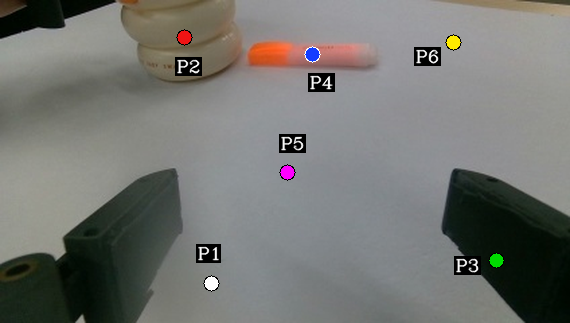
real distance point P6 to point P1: 11.7 in
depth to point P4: 10.4 in
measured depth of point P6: 11.0 in
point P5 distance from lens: 7.2 in
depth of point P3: 2.8 in
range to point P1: 5.4 in
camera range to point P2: 9.5 in
